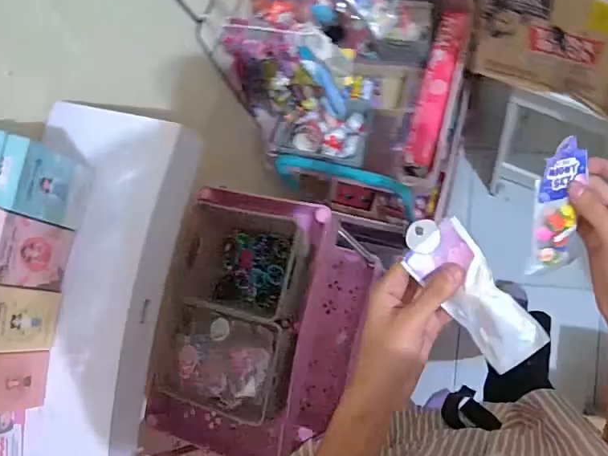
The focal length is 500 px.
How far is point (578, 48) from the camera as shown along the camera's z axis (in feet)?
1.741

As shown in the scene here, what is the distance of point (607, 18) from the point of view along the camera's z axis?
447 mm

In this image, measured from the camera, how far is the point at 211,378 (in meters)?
0.497

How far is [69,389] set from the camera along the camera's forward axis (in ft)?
1.116

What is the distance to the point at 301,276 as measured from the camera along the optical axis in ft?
1.716

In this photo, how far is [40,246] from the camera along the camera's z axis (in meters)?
0.325

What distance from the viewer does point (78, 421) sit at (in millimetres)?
336
